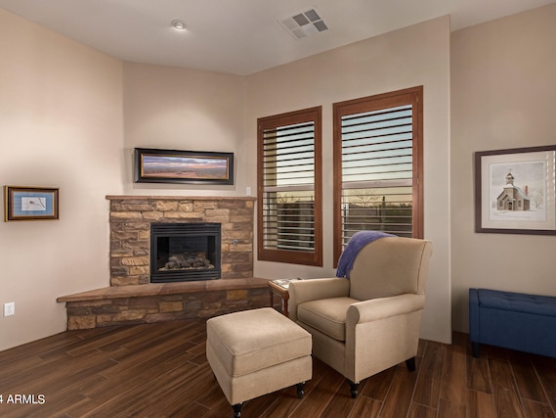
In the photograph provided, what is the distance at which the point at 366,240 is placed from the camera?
2970 millimetres

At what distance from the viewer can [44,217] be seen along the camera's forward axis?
3.28 metres

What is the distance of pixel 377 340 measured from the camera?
224 centimetres

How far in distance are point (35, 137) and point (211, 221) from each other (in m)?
1.98

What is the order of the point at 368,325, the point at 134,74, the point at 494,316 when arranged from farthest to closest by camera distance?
1. the point at 134,74
2. the point at 494,316
3. the point at 368,325

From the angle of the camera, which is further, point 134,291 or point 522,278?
point 134,291

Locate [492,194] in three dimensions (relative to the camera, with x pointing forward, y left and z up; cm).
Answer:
(304, -210, 14)

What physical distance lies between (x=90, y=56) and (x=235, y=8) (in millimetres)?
1886

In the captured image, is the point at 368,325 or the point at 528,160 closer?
the point at 368,325

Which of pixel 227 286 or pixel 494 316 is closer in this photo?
pixel 494 316

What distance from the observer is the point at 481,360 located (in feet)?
8.69

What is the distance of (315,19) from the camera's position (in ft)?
10.1

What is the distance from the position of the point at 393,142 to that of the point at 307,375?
234cm

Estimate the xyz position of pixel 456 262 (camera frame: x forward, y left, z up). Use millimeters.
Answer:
(3232, -1851, -556)

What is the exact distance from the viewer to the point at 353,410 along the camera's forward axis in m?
2.02

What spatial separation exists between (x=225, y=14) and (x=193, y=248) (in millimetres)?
2672

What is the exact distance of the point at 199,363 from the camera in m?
2.70

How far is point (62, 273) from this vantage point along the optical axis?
3.47 m

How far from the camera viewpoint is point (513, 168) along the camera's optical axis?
2.95m

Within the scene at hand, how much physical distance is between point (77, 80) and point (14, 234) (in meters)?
1.74

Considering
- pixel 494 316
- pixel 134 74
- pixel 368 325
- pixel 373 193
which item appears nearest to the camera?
pixel 368 325

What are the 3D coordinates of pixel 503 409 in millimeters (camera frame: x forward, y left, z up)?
(1981, -1439, -1277)

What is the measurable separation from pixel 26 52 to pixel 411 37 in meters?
3.78
